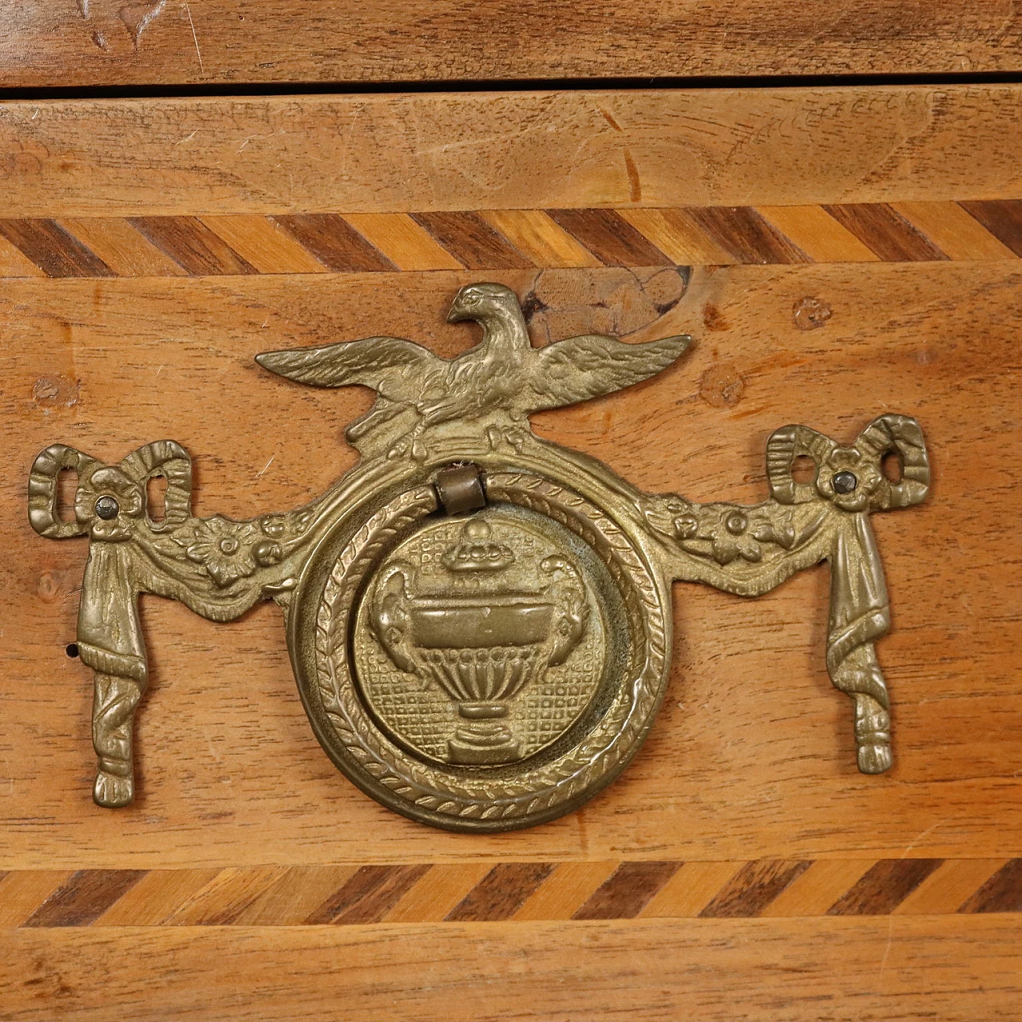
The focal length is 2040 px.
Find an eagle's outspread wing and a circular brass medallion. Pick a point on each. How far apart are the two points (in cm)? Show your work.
Eagle's outspread wing: pixel (360, 366), depth ≈ 32.3 cm
Circular brass medallion: pixel (481, 651), depth ≈ 31.9 cm
Difference in the image plane ≈ 4.9 cm
Depth difference = 32.3 - 31.9 = 0.4 cm
Straight-line distance = sqrt(difference in the image plane^2 + depth difference^2) = sqrt(4.9^2 + 0.4^2) = 4.9 cm
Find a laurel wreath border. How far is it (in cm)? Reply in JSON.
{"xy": [536, 779], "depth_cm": 32.0}
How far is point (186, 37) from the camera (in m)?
0.322
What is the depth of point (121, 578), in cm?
32.3
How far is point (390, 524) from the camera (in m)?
0.321
